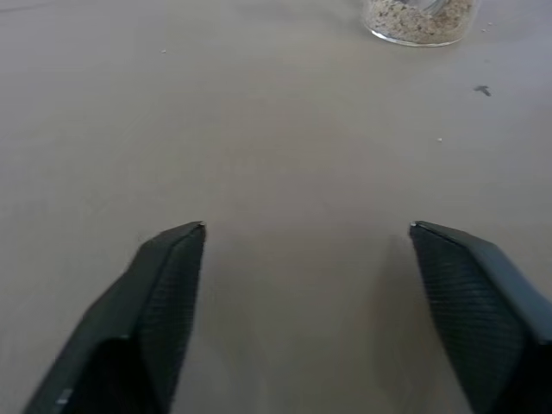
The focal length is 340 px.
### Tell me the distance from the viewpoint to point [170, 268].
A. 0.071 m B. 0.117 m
A

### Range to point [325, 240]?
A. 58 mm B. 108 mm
B

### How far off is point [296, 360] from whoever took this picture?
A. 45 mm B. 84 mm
B

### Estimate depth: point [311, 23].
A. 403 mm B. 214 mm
B

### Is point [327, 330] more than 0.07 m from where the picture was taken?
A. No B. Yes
B

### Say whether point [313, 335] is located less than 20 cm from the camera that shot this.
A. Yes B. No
A

